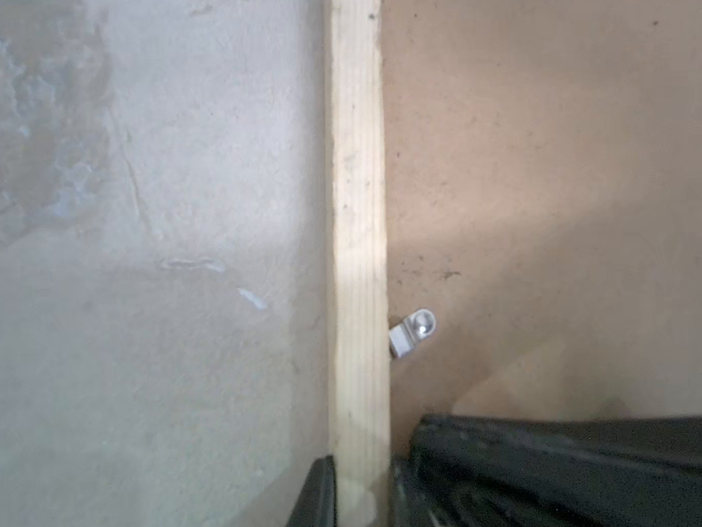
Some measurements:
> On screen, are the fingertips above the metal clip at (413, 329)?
No
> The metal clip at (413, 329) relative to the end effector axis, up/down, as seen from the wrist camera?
34 millimeters up
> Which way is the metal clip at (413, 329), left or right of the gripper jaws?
Right
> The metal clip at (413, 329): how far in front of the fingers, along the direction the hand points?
19 millimeters
